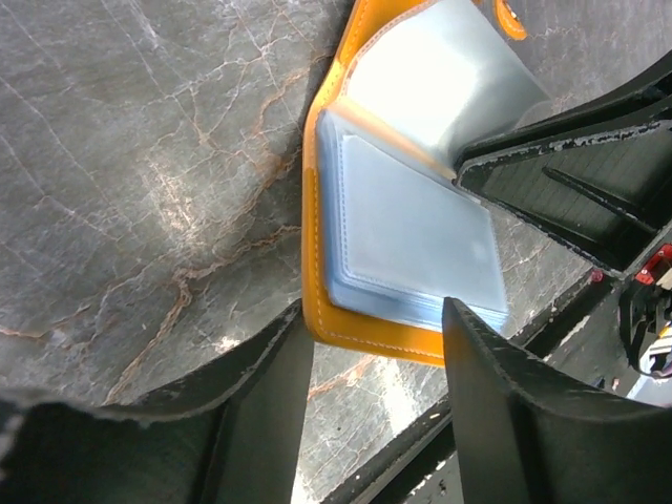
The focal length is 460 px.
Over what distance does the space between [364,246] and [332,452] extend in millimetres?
97

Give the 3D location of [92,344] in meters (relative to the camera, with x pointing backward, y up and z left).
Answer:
(-0.132, -0.026, 0.066)

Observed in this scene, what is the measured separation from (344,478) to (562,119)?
17.7cm

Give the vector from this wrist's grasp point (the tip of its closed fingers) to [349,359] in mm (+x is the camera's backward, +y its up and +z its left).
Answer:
(-38, -25, 8)

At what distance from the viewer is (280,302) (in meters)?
0.165

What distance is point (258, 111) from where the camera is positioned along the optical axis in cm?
15.1

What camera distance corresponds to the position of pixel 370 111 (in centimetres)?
17.2

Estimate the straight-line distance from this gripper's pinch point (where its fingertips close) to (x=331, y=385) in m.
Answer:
0.051

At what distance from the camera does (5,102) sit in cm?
11.5

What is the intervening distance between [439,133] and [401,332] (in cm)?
9.2

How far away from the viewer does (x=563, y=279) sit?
0.286 m

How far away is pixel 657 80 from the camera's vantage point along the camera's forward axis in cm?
16.9

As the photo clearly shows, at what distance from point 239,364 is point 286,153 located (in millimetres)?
86

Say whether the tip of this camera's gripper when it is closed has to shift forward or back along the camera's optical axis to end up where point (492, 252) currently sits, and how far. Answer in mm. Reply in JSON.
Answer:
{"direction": "forward", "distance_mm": 47}

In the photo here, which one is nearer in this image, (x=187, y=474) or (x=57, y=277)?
(x=187, y=474)

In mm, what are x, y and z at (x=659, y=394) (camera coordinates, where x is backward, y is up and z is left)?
(-441, -150, -341)

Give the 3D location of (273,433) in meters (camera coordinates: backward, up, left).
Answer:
(-0.093, -0.036, 0.012)

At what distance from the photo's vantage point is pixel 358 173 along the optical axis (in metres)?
0.152

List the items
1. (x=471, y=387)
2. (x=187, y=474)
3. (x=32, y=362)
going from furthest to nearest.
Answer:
1. (x=32, y=362)
2. (x=471, y=387)
3. (x=187, y=474)

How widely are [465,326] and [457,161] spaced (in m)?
0.109

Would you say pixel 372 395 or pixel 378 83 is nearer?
pixel 378 83

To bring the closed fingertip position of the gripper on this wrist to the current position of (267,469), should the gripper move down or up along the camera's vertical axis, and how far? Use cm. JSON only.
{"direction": "down", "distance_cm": 2.3}

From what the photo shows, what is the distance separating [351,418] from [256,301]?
0.071 m

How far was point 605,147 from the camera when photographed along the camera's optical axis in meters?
0.162

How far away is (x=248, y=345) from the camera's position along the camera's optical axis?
0.104 m

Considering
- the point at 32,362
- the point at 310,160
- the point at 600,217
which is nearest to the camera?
the point at 32,362
